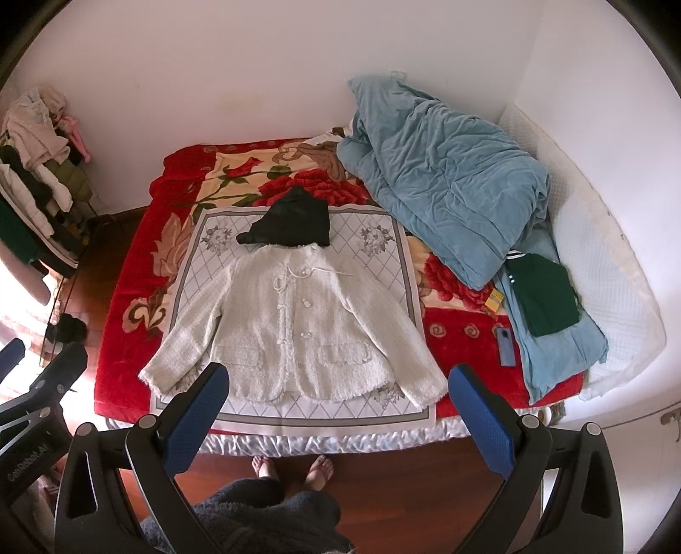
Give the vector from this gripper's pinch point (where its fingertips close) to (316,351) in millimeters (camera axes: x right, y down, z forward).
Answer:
(-65, 144, 599)

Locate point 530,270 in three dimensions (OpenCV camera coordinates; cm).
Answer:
(73.9, -6.7, 81.6)

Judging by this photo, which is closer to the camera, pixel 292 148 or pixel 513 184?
pixel 513 184

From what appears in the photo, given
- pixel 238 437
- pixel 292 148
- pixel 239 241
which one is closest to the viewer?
pixel 238 437

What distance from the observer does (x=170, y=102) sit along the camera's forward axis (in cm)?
92.0

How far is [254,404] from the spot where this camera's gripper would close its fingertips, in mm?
610

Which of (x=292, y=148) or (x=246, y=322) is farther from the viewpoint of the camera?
(x=292, y=148)

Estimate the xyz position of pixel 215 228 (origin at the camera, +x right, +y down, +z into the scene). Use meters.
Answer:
(-0.491, -0.238, 0.940)

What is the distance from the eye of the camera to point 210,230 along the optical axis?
93.3 cm

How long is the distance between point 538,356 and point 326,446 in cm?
75.4

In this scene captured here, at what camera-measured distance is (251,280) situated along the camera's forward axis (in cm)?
82.7

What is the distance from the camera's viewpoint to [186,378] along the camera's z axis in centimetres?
64.9

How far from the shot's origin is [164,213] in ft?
3.10

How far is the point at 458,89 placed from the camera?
1012 millimetres

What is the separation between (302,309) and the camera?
0.80m

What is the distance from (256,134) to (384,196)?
33.24 inches

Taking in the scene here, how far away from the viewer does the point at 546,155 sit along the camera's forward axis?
832 mm

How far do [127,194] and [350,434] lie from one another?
2.03m

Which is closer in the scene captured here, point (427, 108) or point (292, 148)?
point (427, 108)

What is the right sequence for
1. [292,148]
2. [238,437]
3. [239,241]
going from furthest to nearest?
[292,148], [239,241], [238,437]

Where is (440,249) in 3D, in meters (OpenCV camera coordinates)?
(0.375, -0.141, 0.913)

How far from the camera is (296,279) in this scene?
84.4 cm

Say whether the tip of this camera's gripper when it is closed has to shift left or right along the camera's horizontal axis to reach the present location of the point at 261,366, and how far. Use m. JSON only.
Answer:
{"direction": "left", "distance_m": 0.217}

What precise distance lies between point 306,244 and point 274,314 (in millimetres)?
268

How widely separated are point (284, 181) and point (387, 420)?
1022 mm

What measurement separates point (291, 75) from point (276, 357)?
4.147 ft

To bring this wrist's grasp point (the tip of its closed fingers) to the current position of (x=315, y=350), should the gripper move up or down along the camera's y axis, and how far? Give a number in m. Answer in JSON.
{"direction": "down", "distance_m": 0.142}
